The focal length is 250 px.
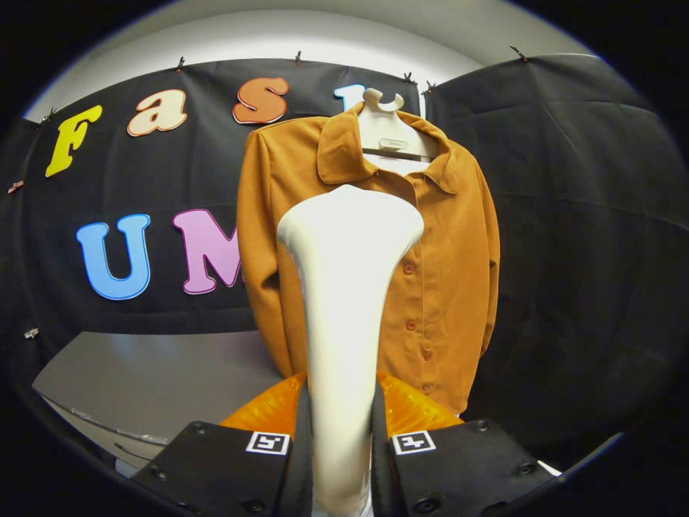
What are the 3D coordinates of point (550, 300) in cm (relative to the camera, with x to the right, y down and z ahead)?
(64.8, 14.4, 57.6)

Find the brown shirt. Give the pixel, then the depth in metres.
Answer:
(446,270), 0.366 metres

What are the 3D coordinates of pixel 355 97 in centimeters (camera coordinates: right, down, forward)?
(4.8, -77.7, 84.5)

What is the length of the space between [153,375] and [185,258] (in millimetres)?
521

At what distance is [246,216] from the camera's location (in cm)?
29.2

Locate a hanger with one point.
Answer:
(388, 136)

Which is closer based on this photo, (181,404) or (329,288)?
(329,288)

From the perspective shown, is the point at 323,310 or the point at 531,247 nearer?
the point at 323,310

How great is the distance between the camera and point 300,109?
0.771m

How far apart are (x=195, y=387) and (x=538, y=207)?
0.965 m

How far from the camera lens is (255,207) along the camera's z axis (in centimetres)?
29.4

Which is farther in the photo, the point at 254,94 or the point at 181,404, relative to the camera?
the point at 254,94

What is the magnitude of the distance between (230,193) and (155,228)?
0.287 m

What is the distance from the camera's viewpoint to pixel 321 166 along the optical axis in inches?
12.02

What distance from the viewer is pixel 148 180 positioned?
596 mm

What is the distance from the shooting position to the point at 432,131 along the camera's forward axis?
0.340 meters

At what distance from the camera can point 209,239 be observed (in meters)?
0.720

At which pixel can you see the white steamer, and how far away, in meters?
[344,301], 0.113 meters

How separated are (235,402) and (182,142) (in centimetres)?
86.2

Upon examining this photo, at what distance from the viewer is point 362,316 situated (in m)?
0.114
